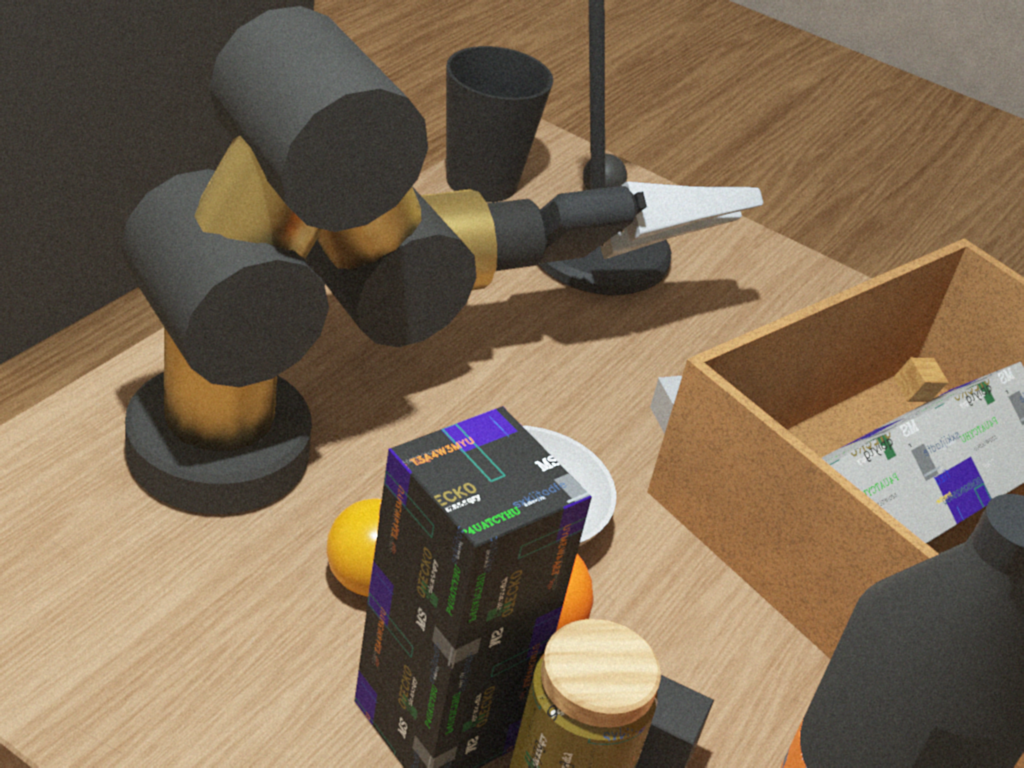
- Give the depth of the cup at 492,122 relative to the camera.
- 46.3 inches
- the box at 465,589 or the spot at pixel 260,81 nearer to camera
- the box at 465,589
- Please tell me whether the spot at pixel 1022,237 or the block at 920,379 is farther from the camera.
- the spot at pixel 1022,237
- Please tell me the depth of the jar at 589,699 as seen from the camera.
- 27.2 inches
- Does the camera see the spot at pixel 289,723 at a greater distance than the spot at pixel 537,213? Reply YES or NO.
- NO
- Which is closer to where the photo was taken from, the spot at pixel 472,654 or the spot at pixel 326,567?
- the spot at pixel 472,654
- Find the distance between the spot at pixel 550,19 and the camera.
- 133.7 inches
